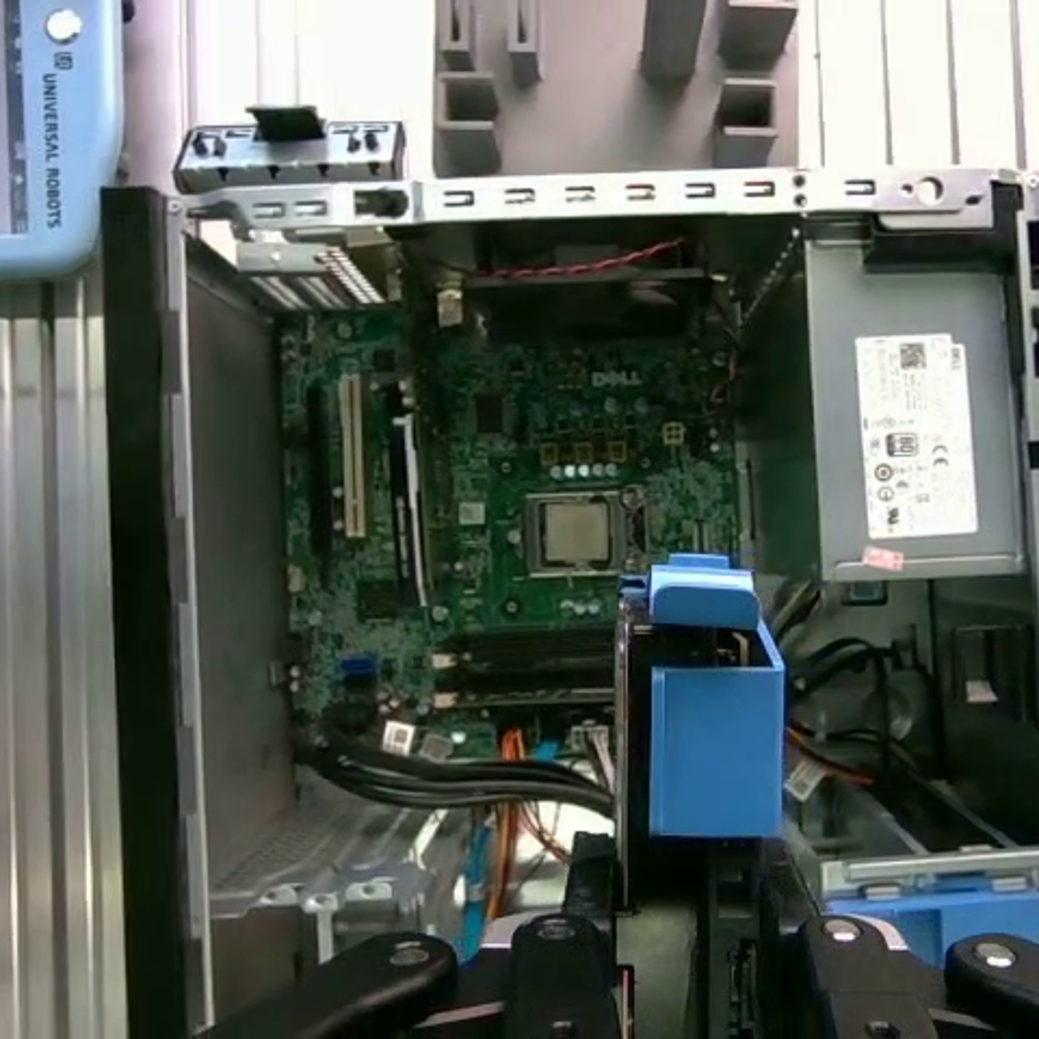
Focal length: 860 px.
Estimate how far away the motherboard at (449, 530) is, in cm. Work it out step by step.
True size ≈ 24.1 cm
Edges: (289, 535), (739, 523)
Size in the image = √((739 − 289)² + (535 − 523)²) = 450 px
Distance from the camera = focal length × true size / size in the image = 860 × 24.1 / 450 = 46.1 cm
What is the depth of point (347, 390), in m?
0.444
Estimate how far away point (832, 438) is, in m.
0.327
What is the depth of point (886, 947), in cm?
10.7
